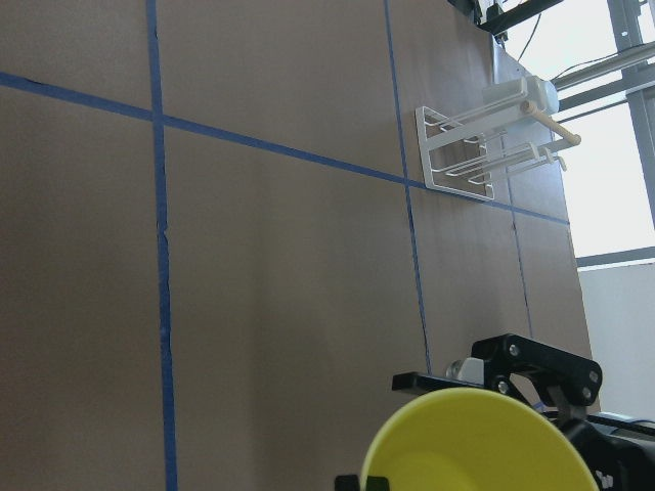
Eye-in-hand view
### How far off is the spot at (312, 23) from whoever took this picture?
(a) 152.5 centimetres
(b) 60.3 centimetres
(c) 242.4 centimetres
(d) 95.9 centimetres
b

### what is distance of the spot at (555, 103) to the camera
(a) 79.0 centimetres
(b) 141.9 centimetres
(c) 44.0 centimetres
a

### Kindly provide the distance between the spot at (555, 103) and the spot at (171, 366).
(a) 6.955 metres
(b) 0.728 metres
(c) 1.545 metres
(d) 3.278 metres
b

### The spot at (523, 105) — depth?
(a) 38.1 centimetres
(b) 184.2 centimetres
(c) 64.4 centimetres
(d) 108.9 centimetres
c

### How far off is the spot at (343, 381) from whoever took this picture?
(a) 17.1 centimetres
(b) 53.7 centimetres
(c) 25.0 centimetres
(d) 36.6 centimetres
b

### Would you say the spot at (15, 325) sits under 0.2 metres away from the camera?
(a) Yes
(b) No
b

